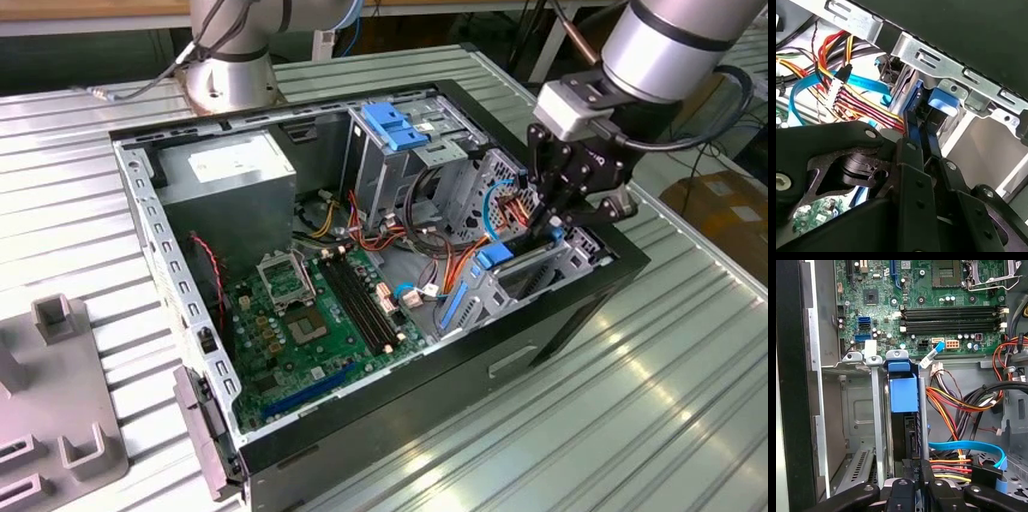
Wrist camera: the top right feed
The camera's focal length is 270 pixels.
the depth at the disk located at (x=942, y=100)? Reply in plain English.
Along the camera's viewing axis, the disk located at (x=942, y=100) is 14.5 centimeters out.

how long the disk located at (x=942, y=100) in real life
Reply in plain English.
Based on the photo, the length of the disk located at (x=942, y=100) is estimated at 1.7 centimeters.

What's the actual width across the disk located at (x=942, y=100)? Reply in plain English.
Edge to edge, the disk located at (x=942, y=100) spans 1.0 centimeters.

